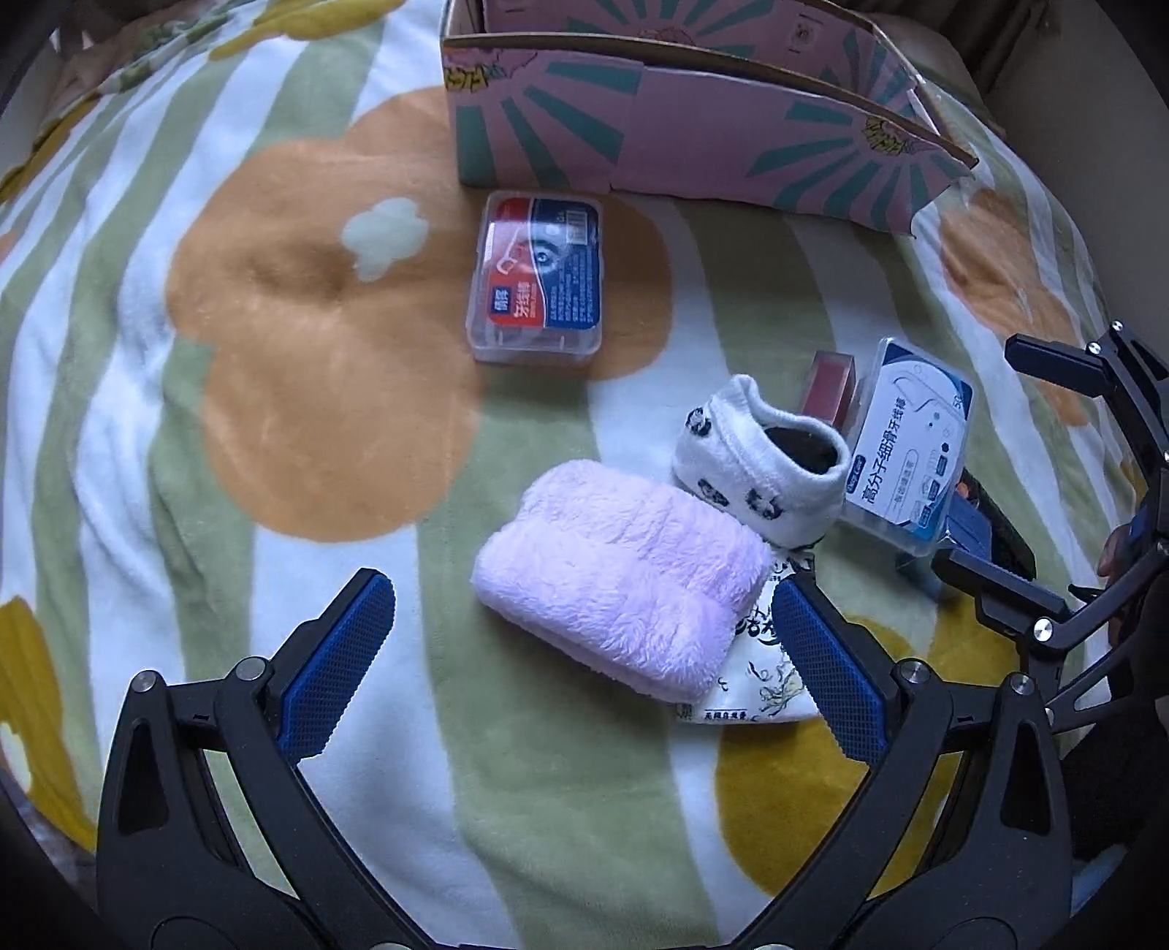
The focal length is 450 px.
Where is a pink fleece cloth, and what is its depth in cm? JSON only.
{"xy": [627, 572], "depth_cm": 10.9}
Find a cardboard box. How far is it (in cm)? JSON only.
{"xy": [566, 104], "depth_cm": 16.0}
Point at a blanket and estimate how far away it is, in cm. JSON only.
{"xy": [249, 403], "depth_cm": 14.9}
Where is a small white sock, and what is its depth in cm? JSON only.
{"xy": [724, 457], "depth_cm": 15.3}
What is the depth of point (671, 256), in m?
0.211
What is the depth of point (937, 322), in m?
0.240
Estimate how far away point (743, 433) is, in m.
0.150
